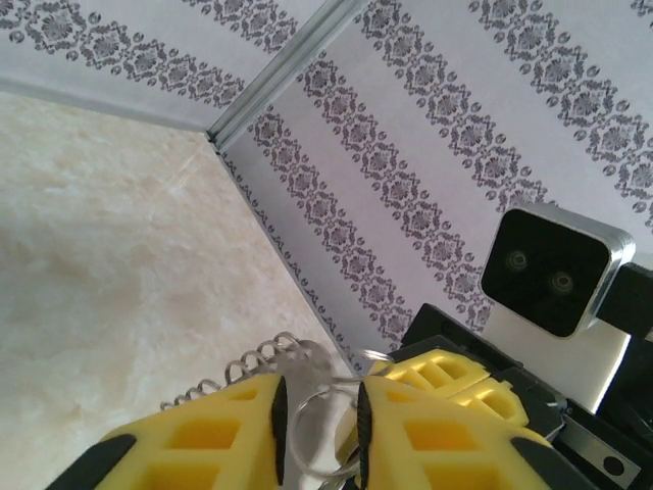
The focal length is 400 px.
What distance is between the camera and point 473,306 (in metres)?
0.621

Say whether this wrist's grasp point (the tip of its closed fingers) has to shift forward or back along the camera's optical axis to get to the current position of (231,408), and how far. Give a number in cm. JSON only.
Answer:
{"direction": "back", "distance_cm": 2.0}

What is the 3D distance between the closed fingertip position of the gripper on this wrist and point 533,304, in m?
0.107

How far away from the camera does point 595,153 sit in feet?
1.747

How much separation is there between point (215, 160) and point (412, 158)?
327 mm

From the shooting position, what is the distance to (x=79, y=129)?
1.562 feet

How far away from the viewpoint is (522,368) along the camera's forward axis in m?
0.161

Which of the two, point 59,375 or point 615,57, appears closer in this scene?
point 59,375

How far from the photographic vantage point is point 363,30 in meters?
0.651

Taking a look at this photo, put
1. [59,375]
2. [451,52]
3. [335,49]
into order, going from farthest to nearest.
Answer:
[335,49], [451,52], [59,375]

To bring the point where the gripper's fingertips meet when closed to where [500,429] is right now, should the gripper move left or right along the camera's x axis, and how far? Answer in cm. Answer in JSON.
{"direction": "right", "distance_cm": 3.0}

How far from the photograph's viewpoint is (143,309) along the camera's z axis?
1.311 feet

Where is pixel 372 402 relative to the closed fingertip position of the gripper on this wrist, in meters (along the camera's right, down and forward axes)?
(0.010, -0.004, -0.015)

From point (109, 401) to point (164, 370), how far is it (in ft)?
0.200

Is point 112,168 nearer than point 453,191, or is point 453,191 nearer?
point 112,168

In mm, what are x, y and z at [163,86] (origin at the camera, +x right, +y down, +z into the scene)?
(-236, -246, 605)

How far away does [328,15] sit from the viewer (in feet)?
2.135

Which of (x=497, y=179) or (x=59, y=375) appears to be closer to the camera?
(x=59, y=375)

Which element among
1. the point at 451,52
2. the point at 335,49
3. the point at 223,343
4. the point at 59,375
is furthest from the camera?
the point at 335,49

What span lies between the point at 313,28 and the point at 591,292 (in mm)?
655

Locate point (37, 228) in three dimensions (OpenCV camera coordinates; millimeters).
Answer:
(-258, -18, 363)

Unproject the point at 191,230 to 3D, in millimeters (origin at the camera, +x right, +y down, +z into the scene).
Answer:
(-169, -24, 529)

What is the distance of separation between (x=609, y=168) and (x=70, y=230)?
0.650m

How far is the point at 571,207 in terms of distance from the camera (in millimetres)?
551

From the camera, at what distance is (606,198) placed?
20.94 inches

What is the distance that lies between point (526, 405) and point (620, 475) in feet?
0.140

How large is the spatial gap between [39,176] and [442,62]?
0.551 metres
